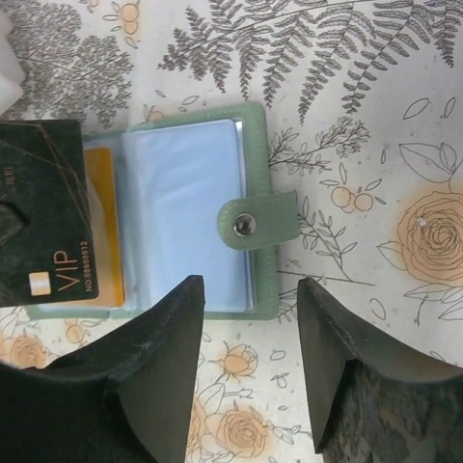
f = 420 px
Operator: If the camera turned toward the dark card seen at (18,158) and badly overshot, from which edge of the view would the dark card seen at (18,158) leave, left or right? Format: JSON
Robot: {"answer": "right"}
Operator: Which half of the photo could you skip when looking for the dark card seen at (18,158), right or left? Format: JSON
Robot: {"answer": "right"}
